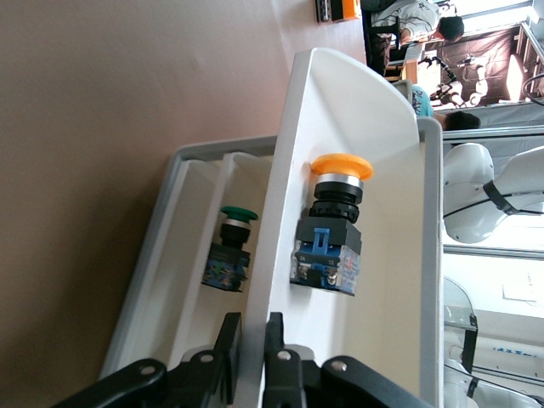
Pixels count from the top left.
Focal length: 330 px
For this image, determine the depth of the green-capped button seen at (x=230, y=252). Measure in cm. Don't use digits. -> Thirty centimetres.
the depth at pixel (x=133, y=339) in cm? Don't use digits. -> Thirty-two centimetres.
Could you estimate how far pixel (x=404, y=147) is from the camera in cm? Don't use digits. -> Twenty-seven centimetres.
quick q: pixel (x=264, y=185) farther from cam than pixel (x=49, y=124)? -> Yes.
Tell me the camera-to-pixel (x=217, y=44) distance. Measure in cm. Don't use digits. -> Forty-six centimetres.
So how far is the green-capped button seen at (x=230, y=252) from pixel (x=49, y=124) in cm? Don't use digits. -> Eighteen centimetres.
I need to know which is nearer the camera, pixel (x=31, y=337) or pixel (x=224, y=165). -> Pixel (x=31, y=337).
